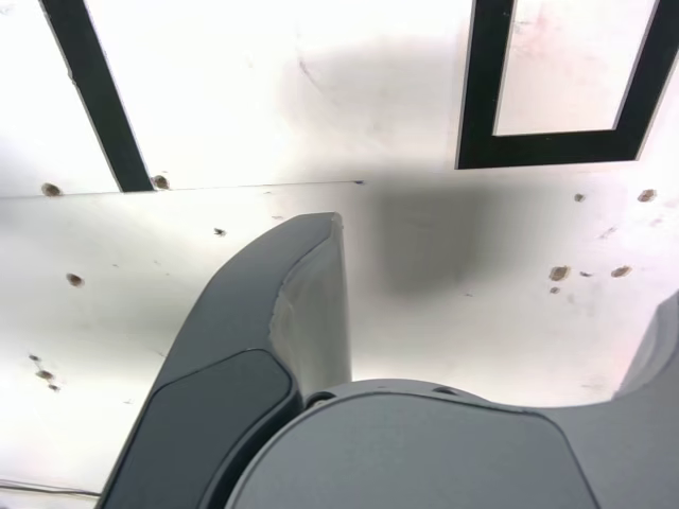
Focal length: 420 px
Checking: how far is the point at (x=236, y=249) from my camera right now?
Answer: around 25.7 cm
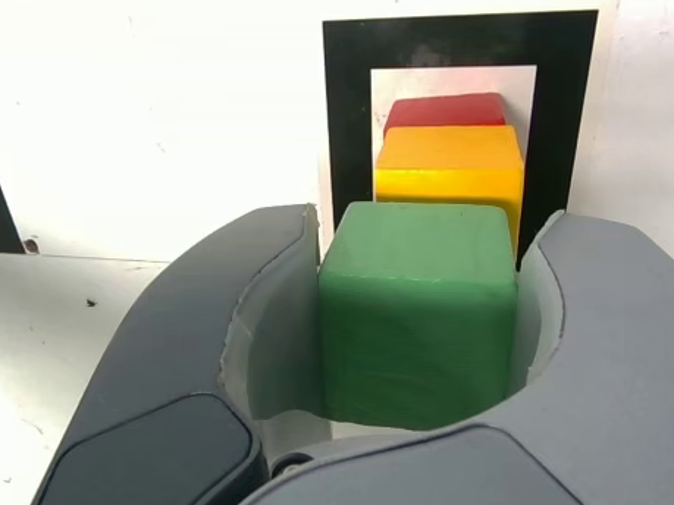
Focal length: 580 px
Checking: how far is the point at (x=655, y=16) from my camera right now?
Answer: around 20.0 cm
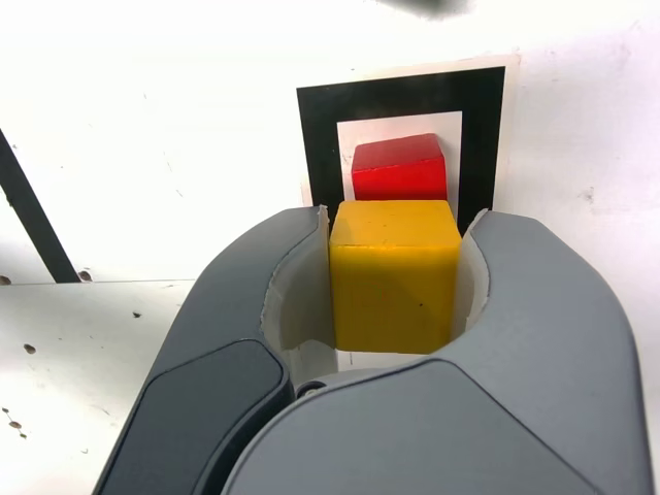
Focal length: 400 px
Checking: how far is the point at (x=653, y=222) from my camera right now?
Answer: around 21.1 cm
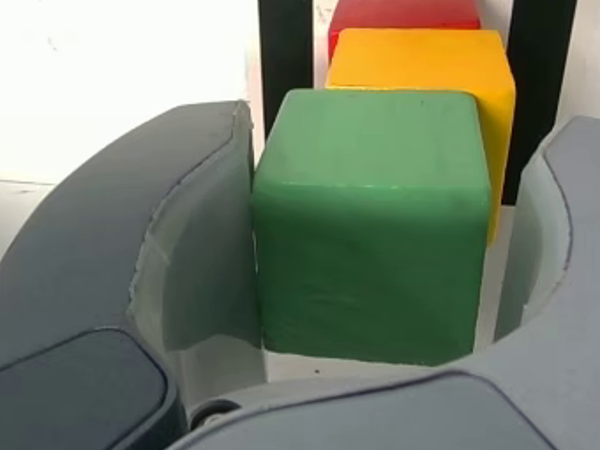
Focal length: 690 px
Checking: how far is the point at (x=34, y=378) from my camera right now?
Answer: around 7.0 cm
